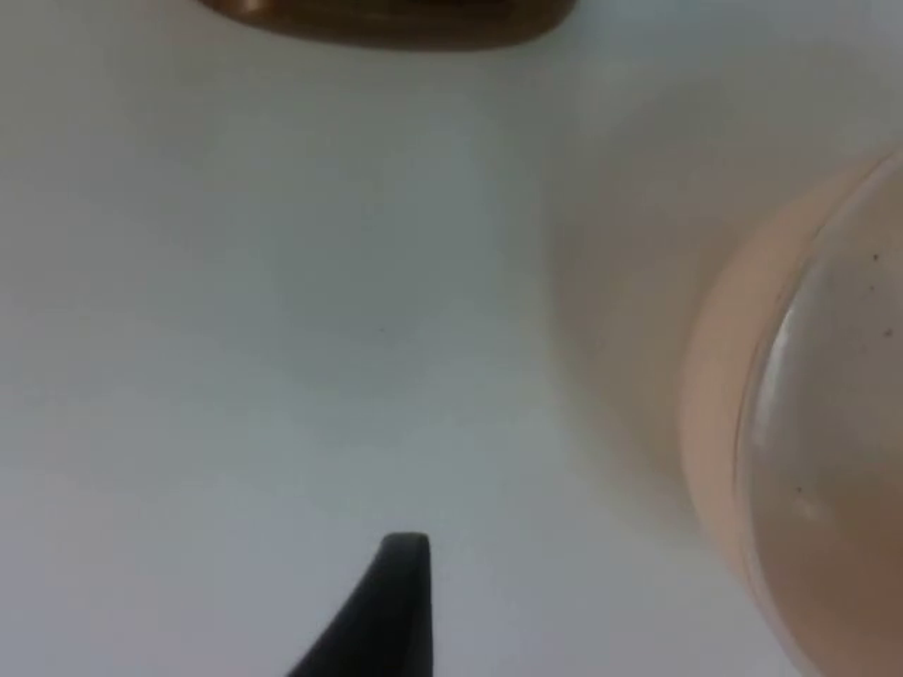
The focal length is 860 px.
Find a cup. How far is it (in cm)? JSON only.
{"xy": [383, 21], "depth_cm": 18.8}
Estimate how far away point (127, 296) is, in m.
0.203
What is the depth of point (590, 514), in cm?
24.5
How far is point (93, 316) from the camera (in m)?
0.201
